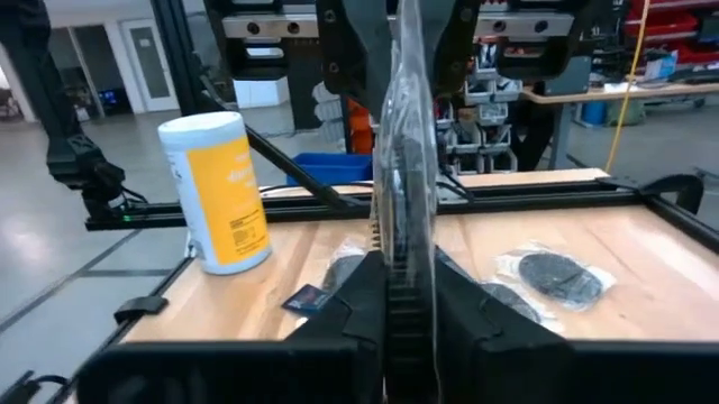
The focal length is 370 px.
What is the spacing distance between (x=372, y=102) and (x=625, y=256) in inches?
18.76

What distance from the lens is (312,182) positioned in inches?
24.84

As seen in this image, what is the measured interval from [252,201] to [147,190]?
2958mm

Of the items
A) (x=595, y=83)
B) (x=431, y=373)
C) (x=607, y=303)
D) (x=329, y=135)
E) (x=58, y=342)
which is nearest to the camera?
(x=431, y=373)

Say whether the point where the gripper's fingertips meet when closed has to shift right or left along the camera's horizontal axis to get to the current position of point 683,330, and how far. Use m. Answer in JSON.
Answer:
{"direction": "right", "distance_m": 0.302}

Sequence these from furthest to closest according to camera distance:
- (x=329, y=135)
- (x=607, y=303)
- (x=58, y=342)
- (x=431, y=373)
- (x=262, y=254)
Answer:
(x=329, y=135), (x=58, y=342), (x=262, y=254), (x=607, y=303), (x=431, y=373)

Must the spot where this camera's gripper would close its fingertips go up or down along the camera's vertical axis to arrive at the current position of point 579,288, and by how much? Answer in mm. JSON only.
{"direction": "down", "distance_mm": 77}

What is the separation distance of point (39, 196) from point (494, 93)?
468.1cm

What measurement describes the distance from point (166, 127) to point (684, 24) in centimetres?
503.1

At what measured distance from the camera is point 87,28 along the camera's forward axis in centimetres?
452.4

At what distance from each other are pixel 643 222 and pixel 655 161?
120.26 inches

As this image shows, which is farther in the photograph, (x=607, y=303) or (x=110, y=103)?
(x=110, y=103)

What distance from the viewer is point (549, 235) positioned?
0.53 meters

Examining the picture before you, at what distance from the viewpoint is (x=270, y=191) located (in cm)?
78.2

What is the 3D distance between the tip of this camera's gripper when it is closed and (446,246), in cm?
44.0

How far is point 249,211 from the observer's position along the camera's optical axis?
0.51m

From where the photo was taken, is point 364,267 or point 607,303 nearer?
point 364,267

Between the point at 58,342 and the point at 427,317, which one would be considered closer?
the point at 427,317

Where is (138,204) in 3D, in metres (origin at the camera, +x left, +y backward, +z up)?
(0.460, -0.742, -0.002)

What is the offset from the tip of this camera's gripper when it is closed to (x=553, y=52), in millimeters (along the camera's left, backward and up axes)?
(-91, -81, 99)

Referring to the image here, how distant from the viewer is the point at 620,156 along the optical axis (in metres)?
3.03

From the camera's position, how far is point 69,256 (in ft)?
8.69

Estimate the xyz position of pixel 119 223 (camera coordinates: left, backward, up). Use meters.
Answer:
(0.472, -0.700, -0.039)

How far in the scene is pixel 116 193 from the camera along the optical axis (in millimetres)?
711

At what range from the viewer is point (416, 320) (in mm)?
81

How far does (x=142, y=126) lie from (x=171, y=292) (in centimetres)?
553.2

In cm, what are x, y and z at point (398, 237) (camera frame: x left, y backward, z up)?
(-0.9, -8.7, -0.8)
